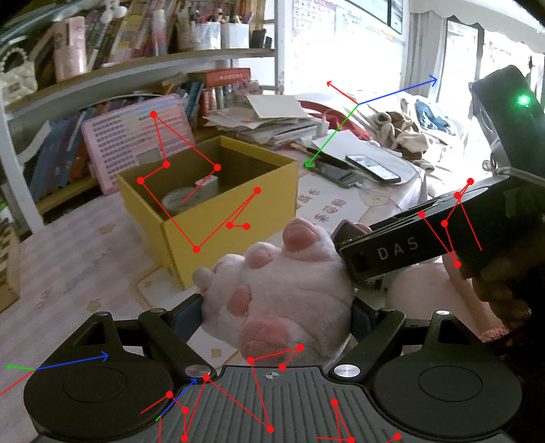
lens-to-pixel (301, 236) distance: 12.3 cm
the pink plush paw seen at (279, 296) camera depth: 11.0 cm
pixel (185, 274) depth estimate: 32.5 cm
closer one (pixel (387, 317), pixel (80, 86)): pixel (387, 317)
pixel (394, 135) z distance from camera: 161.2 cm
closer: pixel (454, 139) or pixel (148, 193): pixel (148, 193)
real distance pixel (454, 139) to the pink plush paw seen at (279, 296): 319.0 cm
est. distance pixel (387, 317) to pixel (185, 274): 28.6 cm
